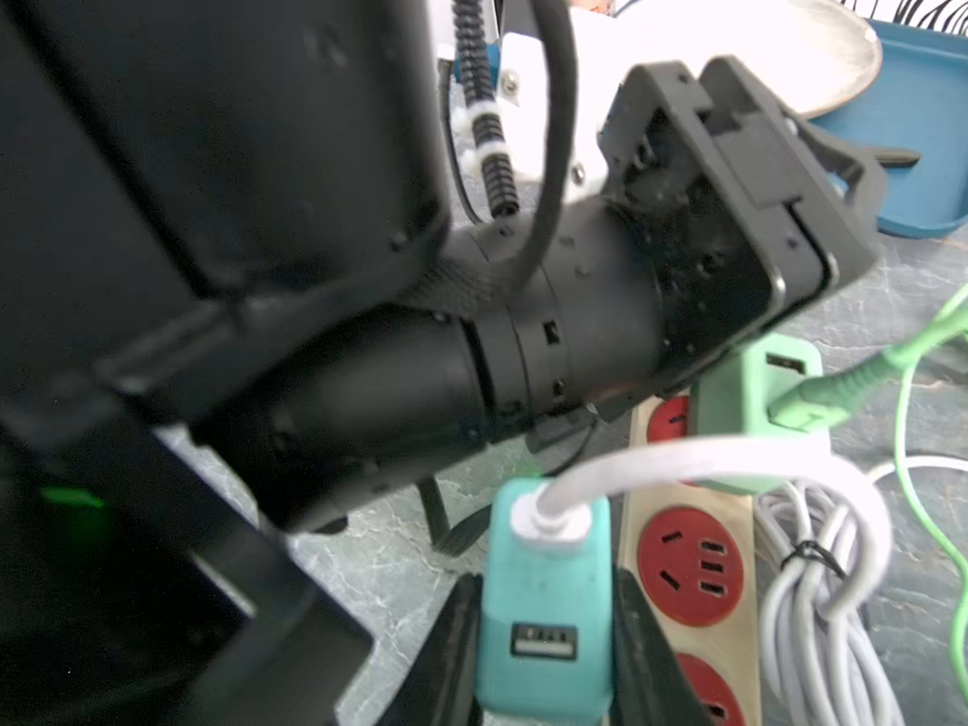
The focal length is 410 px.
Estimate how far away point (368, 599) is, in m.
0.176
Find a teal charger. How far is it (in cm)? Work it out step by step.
Pixel: (545, 626)
Endpoints: (482, 594), (611, 604)
Size in the image = √((611 − 482)² + (604 − 594)²) = 129 px
True size ≈ 2.4 cm
Distance = focal length × true size / size in the image = 410 × 2.4 / 129 = 7.6 cm
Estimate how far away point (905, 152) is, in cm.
26.6
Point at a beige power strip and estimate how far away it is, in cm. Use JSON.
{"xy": [722, 644], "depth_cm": 13.5}
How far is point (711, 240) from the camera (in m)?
0.091
